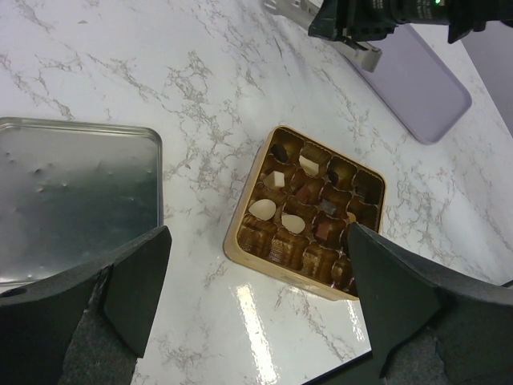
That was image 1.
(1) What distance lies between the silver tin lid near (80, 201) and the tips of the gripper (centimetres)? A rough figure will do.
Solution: It measures 29 cm.
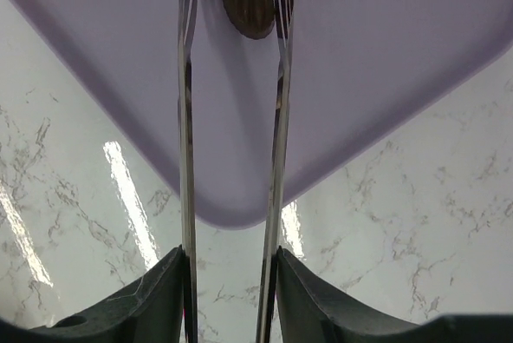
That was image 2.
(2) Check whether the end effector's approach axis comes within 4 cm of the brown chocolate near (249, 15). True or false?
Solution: False
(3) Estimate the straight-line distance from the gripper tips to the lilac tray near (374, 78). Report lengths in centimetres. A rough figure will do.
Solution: Around 13 cm, I'd say.
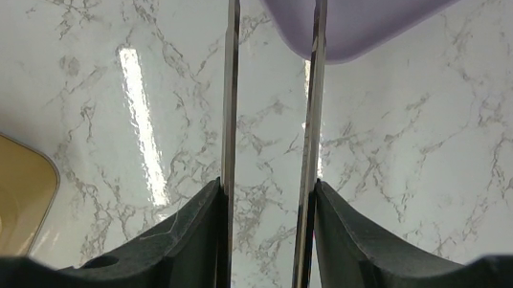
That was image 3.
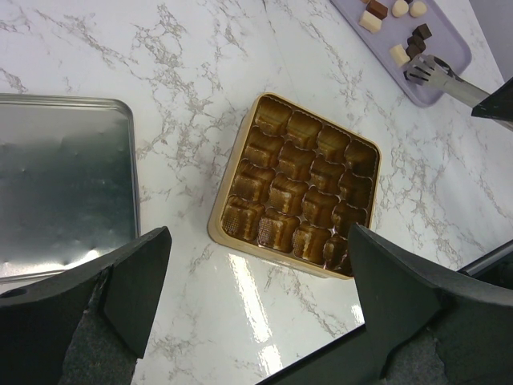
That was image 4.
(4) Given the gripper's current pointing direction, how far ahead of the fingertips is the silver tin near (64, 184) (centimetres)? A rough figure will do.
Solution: 13 cm or so.
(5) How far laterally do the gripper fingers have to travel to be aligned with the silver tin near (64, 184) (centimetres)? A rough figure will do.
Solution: Approximately 20 cm left.
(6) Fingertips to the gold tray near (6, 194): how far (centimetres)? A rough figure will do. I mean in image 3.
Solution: Around 16 cm to the gold tray near (6, 194).
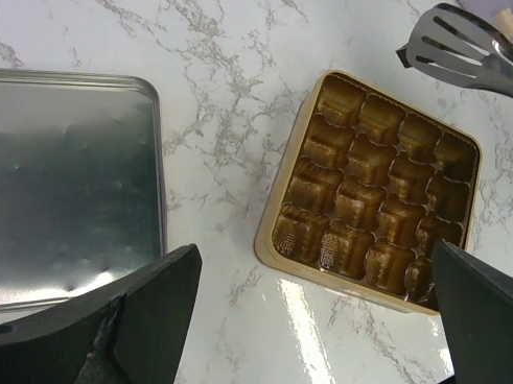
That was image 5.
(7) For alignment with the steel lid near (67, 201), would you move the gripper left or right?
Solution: Going by the photo, left.
